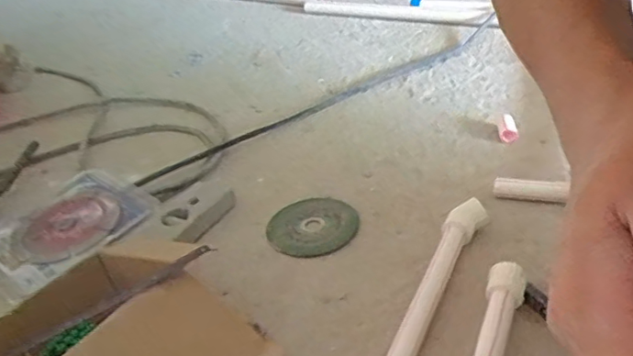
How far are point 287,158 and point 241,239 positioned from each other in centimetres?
14.9

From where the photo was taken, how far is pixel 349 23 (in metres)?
1.089

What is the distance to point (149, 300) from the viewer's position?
0.409m

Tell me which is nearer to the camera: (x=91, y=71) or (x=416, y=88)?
(x=416, y=88)

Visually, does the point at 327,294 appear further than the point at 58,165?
No

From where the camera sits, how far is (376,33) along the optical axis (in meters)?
1.041

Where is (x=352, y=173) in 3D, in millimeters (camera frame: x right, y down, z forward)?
(42, -5, 665)

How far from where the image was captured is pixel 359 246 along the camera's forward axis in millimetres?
561

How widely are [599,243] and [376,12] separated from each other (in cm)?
99.7

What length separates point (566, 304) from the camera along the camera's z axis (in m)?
0.188

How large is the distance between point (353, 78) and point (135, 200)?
0.395 m

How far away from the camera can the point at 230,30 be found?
1.092 m

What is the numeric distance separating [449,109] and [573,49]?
526mm

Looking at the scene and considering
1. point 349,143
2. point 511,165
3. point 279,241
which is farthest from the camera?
point 349,143

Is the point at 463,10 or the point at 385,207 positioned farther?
the point at 463,10

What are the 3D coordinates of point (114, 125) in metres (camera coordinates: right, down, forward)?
(-0.282, -0.073, 0.828)

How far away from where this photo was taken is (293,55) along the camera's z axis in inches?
38.61

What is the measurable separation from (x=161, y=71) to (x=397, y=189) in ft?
1.635

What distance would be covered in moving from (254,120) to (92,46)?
1.438 ft

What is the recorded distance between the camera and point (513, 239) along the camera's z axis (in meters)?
0.550

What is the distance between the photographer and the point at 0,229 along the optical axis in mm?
626

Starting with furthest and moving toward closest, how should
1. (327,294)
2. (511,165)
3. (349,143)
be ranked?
1. (349,143)
2. (511,165)
3. (327,294)

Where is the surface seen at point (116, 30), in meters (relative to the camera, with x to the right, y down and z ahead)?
(-0.381, -0.282, 1.139)
